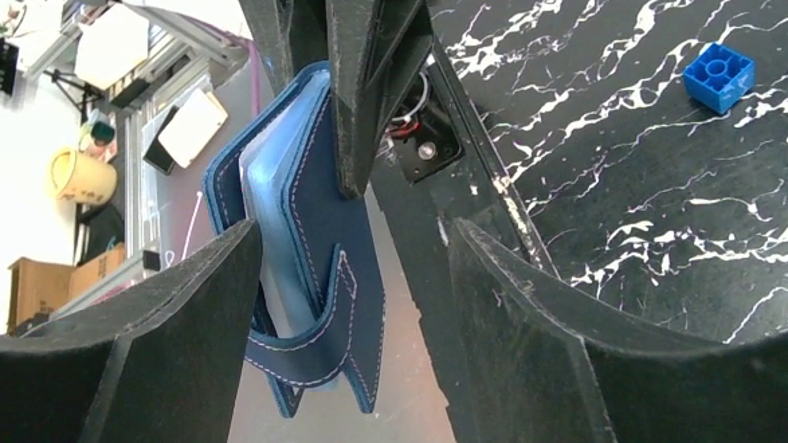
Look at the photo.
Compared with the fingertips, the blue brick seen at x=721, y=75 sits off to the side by 26.9 cm right.
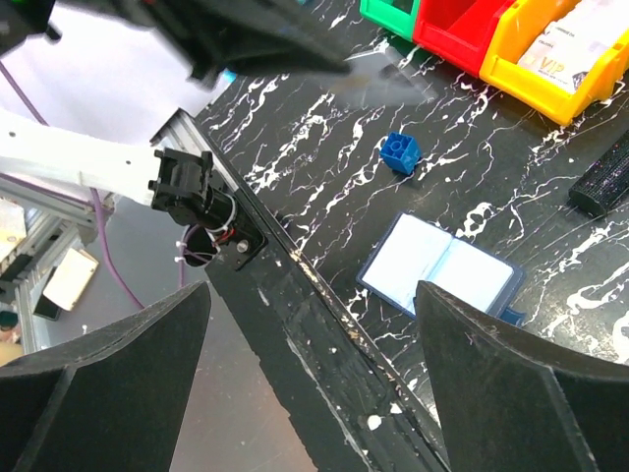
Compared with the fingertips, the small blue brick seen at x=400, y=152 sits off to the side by 10.4 cm right.
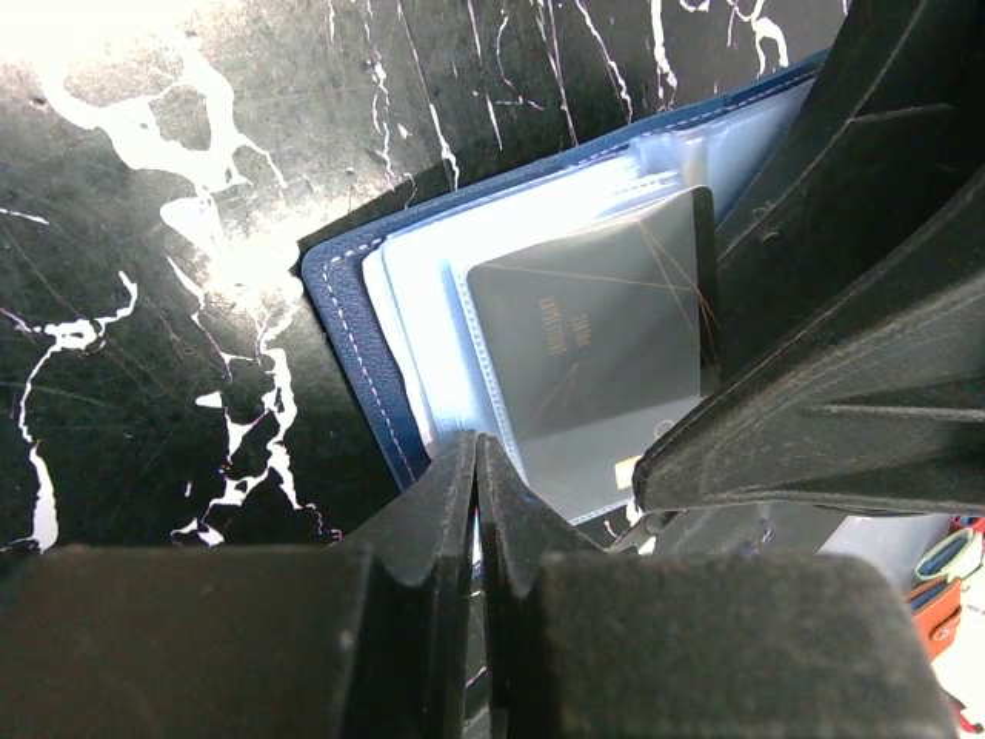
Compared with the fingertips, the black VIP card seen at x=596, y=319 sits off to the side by 2.8 cm right.
